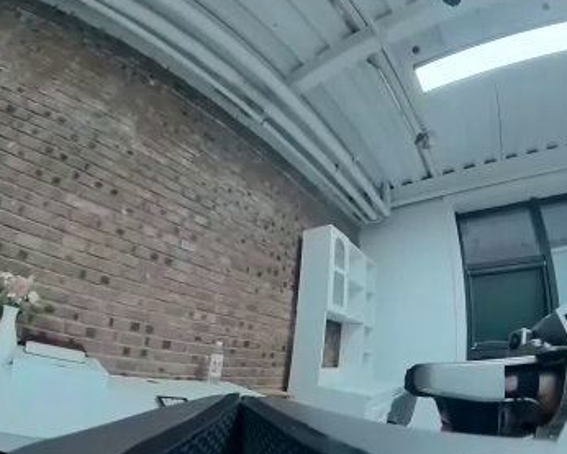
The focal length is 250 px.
Estimate the depth separation of the surface at (263, 86) relative to the desk at (33, 399). Answer in a sentence. Not visible? Then just say "unknown". -> The surface at (263, 86) is farther from the camera than the desk at (33, 399) by 131 centimeters.
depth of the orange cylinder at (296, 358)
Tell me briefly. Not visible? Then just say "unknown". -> unknown
How far into the scene is the surface at (371, 212), counting from the camera? Answer in a sentence. -> As far as I can tell, the surface at (371, 212) is 280 centimeters from the camera.
